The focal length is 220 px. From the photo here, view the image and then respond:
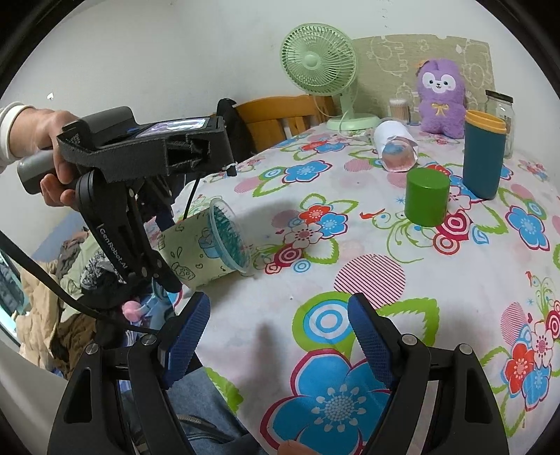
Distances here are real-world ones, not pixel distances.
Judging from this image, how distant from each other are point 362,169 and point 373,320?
0.287 meters

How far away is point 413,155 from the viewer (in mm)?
263

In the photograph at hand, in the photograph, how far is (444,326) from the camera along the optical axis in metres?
0.111

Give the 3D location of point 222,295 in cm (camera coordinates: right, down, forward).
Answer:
(-5.5, 5.5, 19.9)

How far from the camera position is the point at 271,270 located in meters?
0.208

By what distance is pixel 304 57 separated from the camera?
397 mm

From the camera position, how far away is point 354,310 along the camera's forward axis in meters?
0.107

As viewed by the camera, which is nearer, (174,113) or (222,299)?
(222,299)

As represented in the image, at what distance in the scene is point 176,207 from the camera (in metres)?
0.423

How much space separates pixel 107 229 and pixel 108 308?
2.699 feet

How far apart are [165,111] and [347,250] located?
1.503 metres

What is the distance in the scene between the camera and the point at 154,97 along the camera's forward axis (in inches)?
39.91

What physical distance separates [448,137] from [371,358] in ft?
1.824

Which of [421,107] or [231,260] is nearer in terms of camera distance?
[231,260]

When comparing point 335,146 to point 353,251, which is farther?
point 335,146

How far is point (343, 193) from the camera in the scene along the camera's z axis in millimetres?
275

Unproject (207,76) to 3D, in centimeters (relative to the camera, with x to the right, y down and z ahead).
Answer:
(-45.6, -104.3, 103.9)

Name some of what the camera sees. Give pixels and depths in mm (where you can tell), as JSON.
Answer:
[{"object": "green cylinder", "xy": [427, 198], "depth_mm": 170}, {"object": "purple plush toy", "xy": [441, 98]}, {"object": "wooden chair", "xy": [280, 116], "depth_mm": 840}, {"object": "green fan", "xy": [320, 63], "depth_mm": 390}, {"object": "glass jar", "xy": [502, 112]}, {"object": "tipped clear cup", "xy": [397, 149]}]
